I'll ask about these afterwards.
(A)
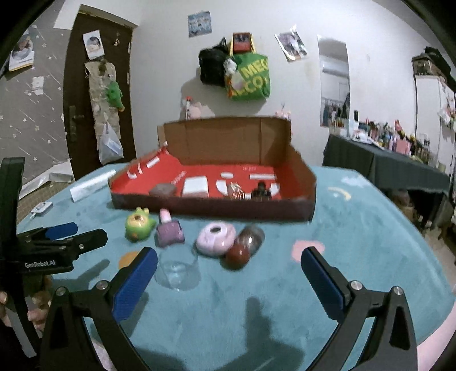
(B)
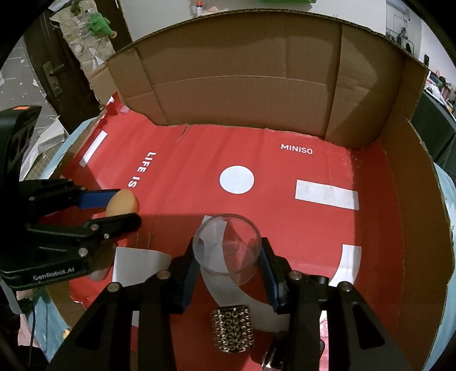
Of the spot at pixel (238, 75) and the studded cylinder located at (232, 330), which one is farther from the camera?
The spot at pixel (238, 75) is further.

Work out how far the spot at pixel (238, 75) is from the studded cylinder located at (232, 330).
The distance is about 20.7 centimeters.

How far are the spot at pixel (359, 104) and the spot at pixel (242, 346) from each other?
Around 21.6 centimeters.

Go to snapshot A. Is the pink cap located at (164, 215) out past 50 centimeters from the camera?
No

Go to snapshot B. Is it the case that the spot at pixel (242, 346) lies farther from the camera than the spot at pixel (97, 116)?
No

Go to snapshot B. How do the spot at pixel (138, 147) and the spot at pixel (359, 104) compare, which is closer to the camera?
Pretty sure it's the spot at pixel (359, 104).

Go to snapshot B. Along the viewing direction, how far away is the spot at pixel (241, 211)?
The depth is 14.5 centimeters.

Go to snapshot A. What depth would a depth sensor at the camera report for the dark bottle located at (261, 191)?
Approximately 29.2 centimeters.

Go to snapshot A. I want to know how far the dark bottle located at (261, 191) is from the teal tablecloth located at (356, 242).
Roughly 17.6 centimeters in a straight line.

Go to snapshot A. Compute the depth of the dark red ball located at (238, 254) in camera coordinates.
It's roughly 17.4 centimeters from the lens.

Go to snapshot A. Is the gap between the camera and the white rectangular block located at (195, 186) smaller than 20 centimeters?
No

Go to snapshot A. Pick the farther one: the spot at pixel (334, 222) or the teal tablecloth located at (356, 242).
The spot at pixel (334, 222) is deeper.

